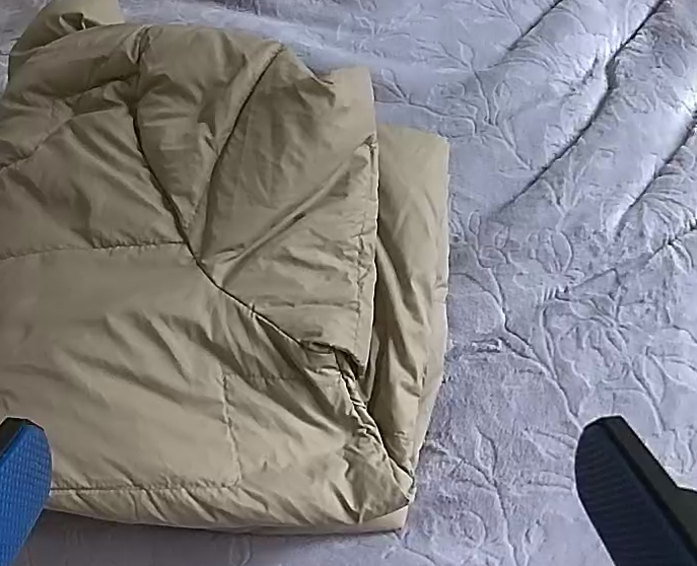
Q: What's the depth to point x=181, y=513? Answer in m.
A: 0.288
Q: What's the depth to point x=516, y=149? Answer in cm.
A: 38.9
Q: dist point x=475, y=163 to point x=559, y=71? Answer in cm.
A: 11.4
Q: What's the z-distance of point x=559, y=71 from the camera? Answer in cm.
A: 42.0
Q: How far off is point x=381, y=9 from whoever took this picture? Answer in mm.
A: 491
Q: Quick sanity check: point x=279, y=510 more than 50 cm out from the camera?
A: no
